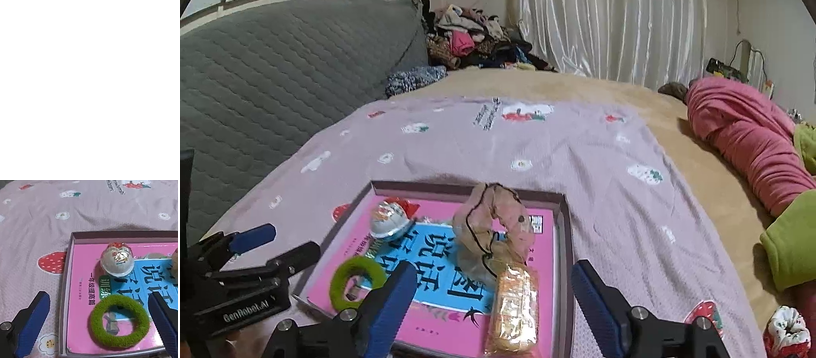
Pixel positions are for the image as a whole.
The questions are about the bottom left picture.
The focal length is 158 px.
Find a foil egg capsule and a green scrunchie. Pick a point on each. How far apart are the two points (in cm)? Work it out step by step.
Foil egg capsule: at (117, 259), depth: about 22.9 cm
Green scrunchie: at (119, 324), depth: about 20.1 cm
Offset in the image plane: about 8.9 cm
Depth offset = 22.9 - 20.1 = 2.8 cm
Distance = sqrt(offset in the image plane^2 + depth offset^2) = sqrt(8.9^2 + 2.8^2) = 9.3 cm
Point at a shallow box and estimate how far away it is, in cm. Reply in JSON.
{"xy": [128, 234], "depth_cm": 31.8}
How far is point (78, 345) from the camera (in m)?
0.174
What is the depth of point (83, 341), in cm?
18.0
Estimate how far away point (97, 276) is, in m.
0.263
